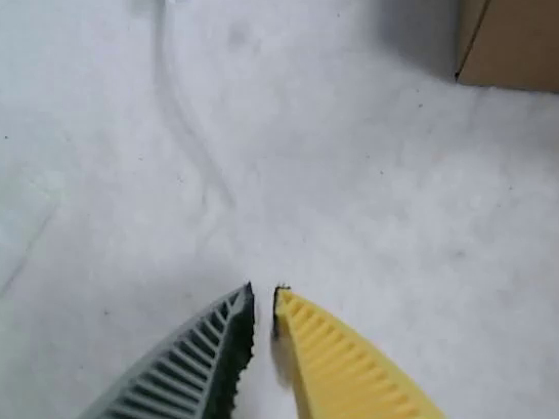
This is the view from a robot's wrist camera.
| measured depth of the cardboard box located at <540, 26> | 0.166 meters |
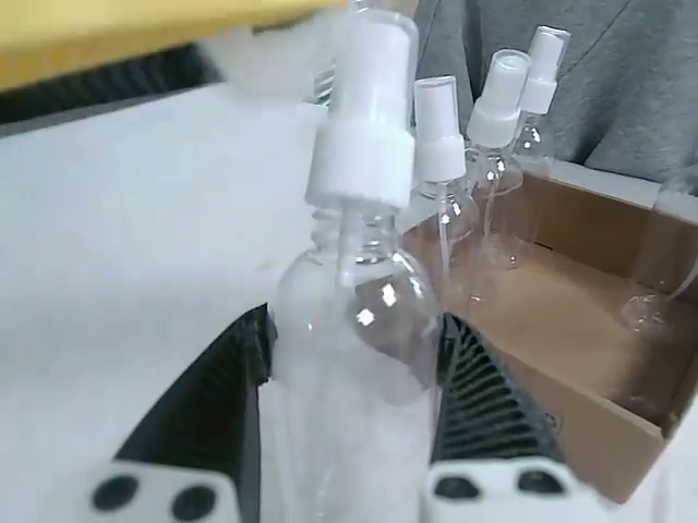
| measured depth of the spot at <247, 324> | 0.127 meters |
